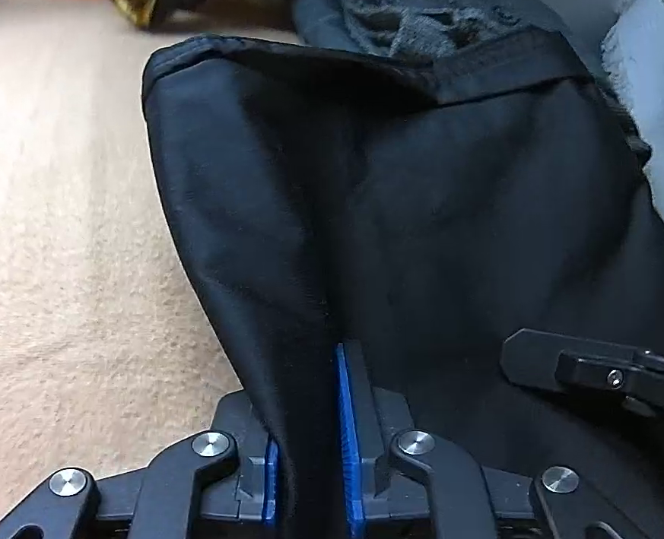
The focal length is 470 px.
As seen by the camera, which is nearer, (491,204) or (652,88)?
(491,204)

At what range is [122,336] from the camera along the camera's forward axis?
0.142m

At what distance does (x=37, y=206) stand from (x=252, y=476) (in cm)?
13.8

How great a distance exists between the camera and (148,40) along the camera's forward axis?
0.246 meters

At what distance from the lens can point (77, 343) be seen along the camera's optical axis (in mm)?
133

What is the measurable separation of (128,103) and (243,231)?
144 mm

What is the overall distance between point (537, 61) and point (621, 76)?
40.1cm

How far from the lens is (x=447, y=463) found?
73 mm

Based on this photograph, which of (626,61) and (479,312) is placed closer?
(479,312)

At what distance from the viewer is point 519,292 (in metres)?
0.164

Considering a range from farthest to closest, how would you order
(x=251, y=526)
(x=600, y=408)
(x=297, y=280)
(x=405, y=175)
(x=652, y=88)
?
(x=652, y=88) > (x=405, y=175) > (x=600, y=408) > (x=297, y=280) > (x=251, y=526)

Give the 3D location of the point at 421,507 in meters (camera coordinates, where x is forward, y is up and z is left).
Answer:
(0.069, -0.039, -0.015)

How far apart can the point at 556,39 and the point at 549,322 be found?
4.97 inches

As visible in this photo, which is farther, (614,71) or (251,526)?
(614,71)

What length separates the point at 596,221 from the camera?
0.537ft

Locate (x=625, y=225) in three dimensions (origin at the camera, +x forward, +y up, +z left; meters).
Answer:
(0.164, 0.016, -0.120)

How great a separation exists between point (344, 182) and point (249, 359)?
84mm

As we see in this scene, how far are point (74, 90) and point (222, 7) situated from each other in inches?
6.65

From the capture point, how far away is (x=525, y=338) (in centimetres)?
15.2

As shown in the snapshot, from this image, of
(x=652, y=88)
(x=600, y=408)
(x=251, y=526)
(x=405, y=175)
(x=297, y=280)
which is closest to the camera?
(x=251, y=526)

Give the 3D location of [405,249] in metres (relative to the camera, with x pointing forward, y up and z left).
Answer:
(0.162, 0.007, -0.026)

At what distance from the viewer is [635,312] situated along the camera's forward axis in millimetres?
154

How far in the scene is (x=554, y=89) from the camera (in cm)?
17.6
